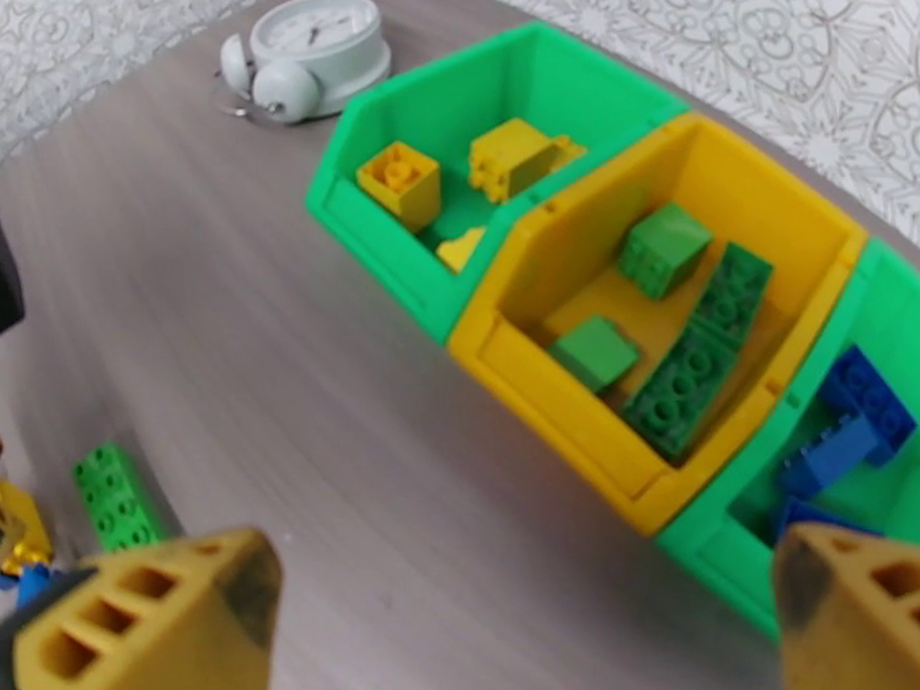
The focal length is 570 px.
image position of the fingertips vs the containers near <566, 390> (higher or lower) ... Lower.
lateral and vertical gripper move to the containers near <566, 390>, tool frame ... Right: 0.4 in, then down: 2.1 in.
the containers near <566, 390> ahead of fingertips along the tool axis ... 4.8 in.
